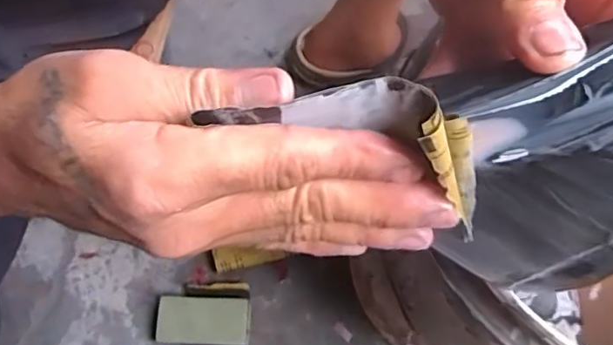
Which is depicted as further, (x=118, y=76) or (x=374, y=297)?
(x=374, y=297)

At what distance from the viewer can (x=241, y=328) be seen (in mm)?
607

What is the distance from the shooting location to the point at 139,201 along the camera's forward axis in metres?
0.171

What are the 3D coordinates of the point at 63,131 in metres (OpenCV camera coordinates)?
(-0.076, -0.013, 0.174)

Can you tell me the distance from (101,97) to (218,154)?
4.2cm

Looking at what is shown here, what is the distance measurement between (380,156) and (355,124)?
0.048ft

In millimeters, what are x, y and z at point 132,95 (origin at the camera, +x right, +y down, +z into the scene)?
(-57, -25, 180)

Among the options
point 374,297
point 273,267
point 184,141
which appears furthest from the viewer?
point 273,267

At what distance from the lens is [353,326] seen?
0.646 meters

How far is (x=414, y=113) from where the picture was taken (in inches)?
7.15

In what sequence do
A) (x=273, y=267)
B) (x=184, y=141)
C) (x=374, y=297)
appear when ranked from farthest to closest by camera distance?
(x=273, y=267) > (x=374, y=297) > (x=184, y=141)

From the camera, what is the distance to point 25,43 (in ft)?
1.236

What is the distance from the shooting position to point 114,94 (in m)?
0.179

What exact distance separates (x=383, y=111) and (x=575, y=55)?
0.065 metres

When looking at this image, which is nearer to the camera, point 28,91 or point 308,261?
point 28,91

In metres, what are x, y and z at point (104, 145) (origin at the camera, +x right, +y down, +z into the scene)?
(-0.063, -0.009, 0.174)

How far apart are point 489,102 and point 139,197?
12.2 centimetres

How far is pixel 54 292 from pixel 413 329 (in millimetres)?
408

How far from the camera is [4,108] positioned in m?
0.195

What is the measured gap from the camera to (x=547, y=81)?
0.185 meters

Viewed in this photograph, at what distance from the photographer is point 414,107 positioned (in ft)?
0.587

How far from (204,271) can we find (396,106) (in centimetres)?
52.4

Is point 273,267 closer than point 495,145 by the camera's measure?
No
